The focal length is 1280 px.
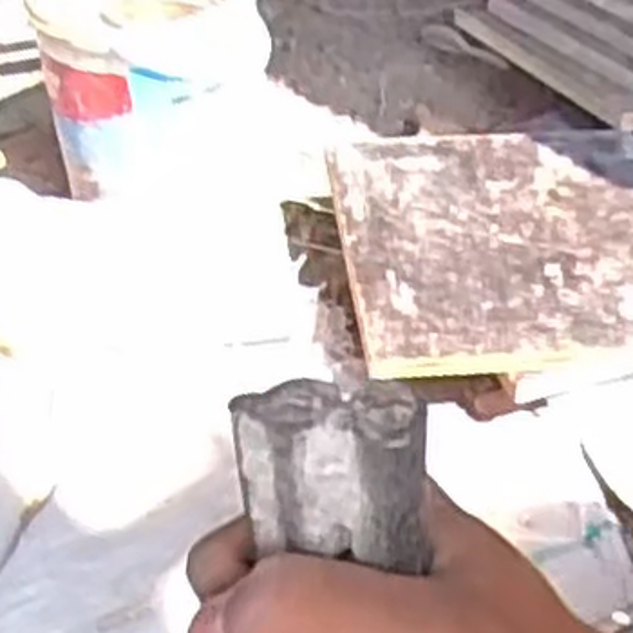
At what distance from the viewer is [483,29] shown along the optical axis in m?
1.09

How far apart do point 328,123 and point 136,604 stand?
51.0 cm

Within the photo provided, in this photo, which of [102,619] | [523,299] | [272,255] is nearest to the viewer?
[102,619]

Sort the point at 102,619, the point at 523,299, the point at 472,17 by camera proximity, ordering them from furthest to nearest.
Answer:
the point at 472,17
the point at 523,299
the point at 102,619

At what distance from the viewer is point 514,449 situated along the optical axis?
83.4cm

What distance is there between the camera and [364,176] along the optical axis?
3.089ft

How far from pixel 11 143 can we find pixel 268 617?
90.4 centimetres

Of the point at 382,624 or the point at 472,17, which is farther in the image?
the point at 472,17

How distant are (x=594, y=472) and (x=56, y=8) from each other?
1.620ft

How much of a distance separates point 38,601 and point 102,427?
0.15 m

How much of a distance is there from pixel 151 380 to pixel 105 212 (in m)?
0.15

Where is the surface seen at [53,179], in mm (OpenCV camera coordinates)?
(-217, -112, 1071)

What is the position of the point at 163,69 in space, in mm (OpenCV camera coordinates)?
(-106, -171, 908)

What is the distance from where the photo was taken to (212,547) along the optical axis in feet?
0.87

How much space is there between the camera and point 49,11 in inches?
36.22

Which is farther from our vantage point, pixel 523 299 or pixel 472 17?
pixel 472 17

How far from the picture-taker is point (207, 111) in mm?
956

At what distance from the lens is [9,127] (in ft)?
3.65

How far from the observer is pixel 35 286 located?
92.1cm

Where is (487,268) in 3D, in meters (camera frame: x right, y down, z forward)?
(0.118, -0.033, 0.886)

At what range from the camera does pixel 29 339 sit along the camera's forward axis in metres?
0.90

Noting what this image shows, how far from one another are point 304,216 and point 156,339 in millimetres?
164

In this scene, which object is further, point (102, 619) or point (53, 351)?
point (53, 351)
